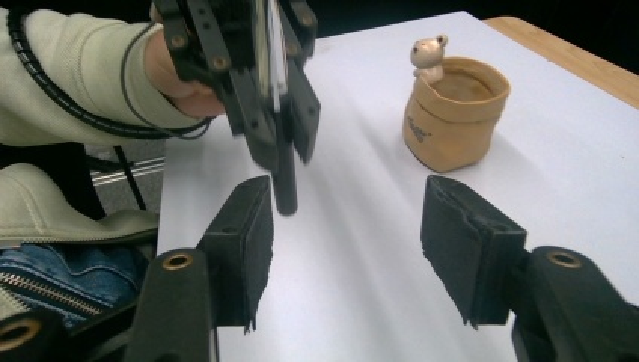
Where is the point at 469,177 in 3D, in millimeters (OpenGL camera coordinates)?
(138, 4, -297)

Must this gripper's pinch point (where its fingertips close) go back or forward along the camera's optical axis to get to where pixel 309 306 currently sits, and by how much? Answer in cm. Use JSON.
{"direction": "forward", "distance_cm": 11.1}

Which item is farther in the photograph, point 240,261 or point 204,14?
point 204,14

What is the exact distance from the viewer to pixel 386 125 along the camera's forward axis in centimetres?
35.6

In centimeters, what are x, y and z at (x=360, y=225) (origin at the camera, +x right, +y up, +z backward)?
(3.5, -3.5, -26.8)

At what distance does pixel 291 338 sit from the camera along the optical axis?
0.688 feet

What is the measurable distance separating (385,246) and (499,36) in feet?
1.375

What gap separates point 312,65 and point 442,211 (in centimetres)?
42.1

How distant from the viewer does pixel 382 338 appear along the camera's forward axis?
20.6cm

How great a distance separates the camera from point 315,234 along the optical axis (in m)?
0.264

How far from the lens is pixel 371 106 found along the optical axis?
38.3cm

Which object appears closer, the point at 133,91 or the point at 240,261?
the point at 240,261

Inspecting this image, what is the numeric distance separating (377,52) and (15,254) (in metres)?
0.456

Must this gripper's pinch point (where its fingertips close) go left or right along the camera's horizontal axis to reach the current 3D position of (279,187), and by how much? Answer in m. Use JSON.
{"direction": "left", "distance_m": 0.027}

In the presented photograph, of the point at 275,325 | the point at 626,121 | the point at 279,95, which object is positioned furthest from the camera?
the point at 626,121

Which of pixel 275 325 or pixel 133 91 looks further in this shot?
pixel 133 91

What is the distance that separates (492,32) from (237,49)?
46.9 centimetres

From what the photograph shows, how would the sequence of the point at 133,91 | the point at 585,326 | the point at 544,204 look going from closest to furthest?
the point at 585,326 < the point at 133,91 < the point at 544,204

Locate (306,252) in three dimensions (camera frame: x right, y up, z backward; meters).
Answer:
(-0.009, -0.054, -0.253)

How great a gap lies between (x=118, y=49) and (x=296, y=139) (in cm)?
18.8

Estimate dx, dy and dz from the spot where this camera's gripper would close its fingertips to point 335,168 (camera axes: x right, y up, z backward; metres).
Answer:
(0.007, 0.022, -0.204)

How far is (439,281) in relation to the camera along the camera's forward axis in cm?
23.0

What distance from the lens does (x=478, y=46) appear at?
472 mm

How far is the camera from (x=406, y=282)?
0.759ft

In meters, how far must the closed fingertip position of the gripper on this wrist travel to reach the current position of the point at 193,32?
0.110

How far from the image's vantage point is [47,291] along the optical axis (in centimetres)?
19.8

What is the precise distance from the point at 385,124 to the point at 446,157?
0.092 m
